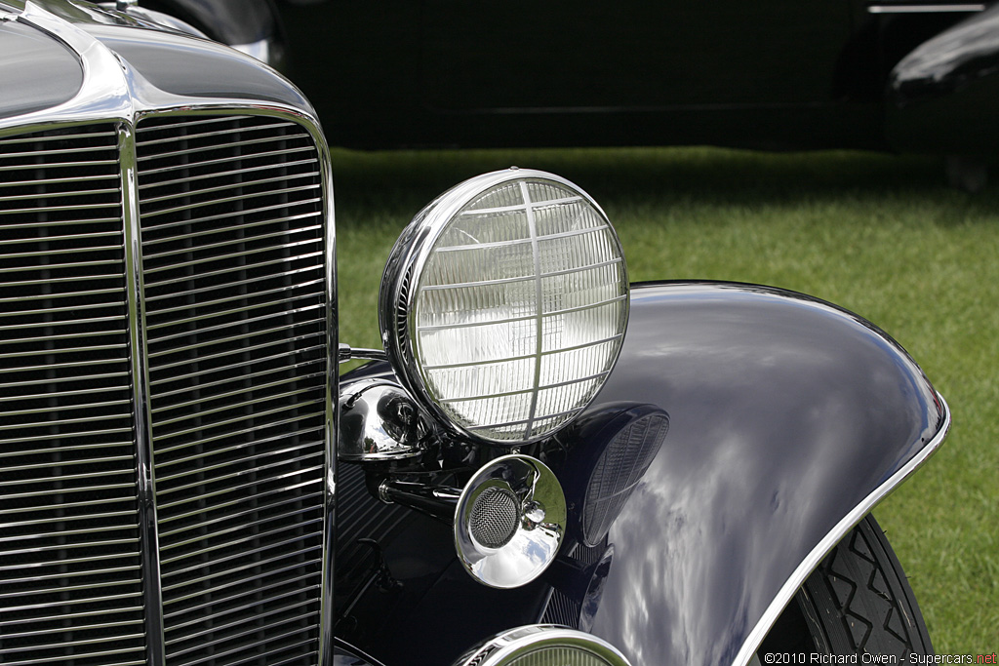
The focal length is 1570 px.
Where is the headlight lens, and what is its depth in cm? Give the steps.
Location: (506, 303)
Edge pixels: (485, 440), (529, 172)
Span in pixels = √((529 - 485)² + (440 - 172)²) = 272 px
Actual span ≈ 25.0 cm
Depth = focal length · actual span / span in pixels = 1570 · 25.0 / 272 = 144.3 cm
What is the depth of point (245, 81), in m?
1.37
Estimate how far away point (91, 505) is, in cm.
134.6
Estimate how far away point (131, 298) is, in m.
1.30
